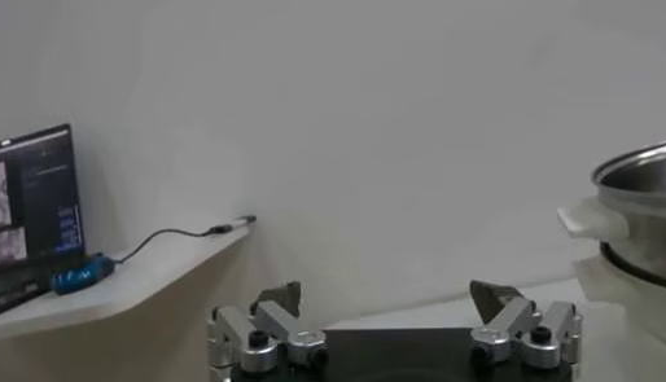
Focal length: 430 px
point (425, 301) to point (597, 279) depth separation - 0.364 m.
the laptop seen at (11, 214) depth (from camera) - 0.829 m.
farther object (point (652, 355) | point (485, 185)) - Point (485, 185).
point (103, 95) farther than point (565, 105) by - 0.171 m.
